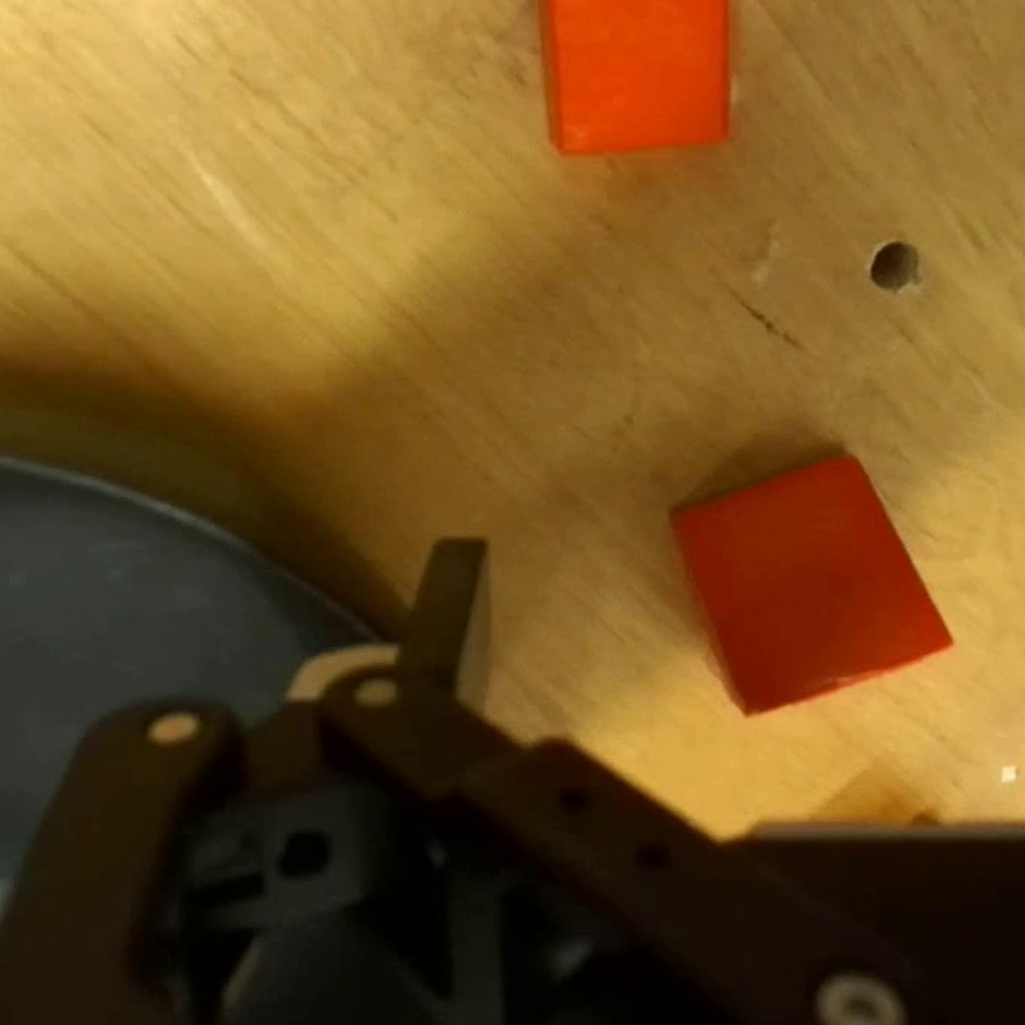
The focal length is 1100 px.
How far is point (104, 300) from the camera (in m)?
0.190
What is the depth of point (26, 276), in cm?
18.6
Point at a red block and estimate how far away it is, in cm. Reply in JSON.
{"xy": [818, 607], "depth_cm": 20.4}
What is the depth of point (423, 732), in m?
0.107
